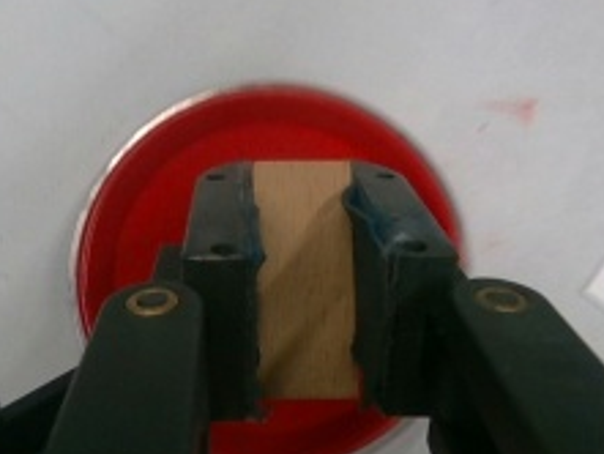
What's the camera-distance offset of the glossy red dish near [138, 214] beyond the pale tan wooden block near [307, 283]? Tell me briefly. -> Approximately 28 mm.
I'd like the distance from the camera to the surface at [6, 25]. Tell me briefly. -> Depth: 139 mm.
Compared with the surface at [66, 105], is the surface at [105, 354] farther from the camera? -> No.
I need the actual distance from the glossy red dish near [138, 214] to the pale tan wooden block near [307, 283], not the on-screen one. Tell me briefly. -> Around 45 mm, point to point.
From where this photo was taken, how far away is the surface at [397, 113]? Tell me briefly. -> It's about 139 mm away.
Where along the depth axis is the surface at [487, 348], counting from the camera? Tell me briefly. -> Somewhere near 68 mm.
